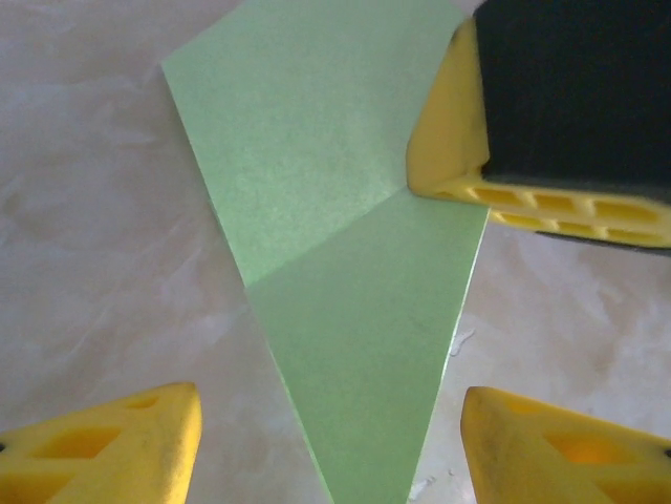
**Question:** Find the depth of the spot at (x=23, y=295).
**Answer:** 13.7 cm.

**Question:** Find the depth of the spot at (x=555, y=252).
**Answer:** 18.0 cm.

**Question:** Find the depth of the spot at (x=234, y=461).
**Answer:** 13.2 cm.

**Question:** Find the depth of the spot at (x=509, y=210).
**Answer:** 9.7 cm.

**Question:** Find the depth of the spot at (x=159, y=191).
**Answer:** 15.6 cm.

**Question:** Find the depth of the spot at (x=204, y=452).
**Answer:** 13.1 cm.

